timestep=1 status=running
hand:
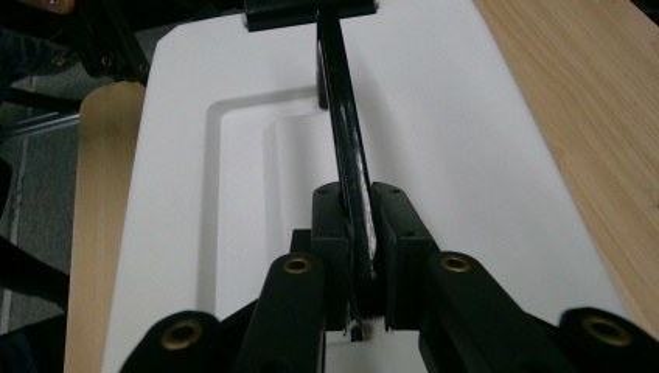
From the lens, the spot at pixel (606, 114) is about 30.4 cm away.
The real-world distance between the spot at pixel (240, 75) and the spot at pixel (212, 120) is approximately 2.8 cm.
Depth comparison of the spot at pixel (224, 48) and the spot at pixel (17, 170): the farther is the spot at pixel (17, 170).
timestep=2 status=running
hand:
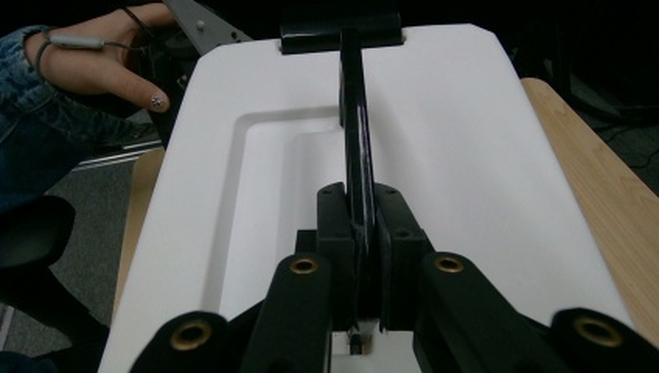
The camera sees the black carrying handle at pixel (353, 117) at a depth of 9.9 cm.
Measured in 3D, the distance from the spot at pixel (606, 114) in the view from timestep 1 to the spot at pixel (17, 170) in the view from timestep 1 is 154.9 cm.
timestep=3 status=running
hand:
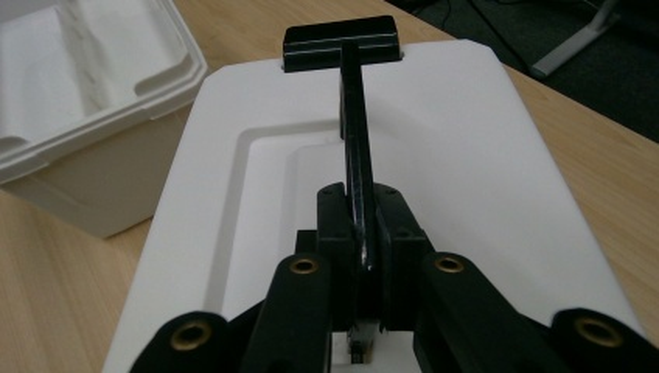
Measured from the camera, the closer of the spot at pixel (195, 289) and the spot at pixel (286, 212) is the spot at pixel (195, 289).
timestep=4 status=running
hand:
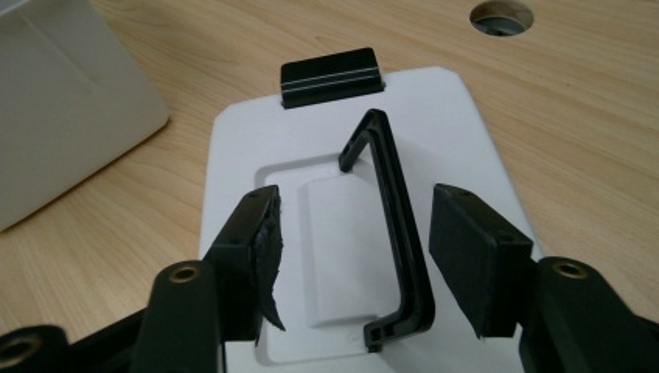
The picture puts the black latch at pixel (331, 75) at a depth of 22.1 cm.
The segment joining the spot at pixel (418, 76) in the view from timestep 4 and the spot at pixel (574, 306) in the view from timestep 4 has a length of 19.6 cm.
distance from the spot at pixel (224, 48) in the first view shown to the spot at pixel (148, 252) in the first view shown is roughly 11.0 cm
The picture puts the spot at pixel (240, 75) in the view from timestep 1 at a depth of 16.7 cm.
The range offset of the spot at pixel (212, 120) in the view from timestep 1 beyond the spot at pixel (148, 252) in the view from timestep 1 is 3.0 cm.
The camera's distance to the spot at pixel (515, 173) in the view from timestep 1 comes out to 13.1 cm.
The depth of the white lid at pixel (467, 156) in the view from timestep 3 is 14.5 cm.
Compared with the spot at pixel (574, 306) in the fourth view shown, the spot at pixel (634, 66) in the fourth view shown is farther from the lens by 18.1 cm.
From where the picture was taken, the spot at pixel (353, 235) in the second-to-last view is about 8.1 cm away.
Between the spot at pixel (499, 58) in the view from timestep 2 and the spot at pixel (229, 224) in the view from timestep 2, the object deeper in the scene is the spot at pixel (499, 58) in the view from timestep 2.
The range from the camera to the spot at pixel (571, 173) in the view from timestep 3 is 32.4 cm.
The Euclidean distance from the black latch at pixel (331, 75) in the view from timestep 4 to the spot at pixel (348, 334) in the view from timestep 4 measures 15.6 cm.
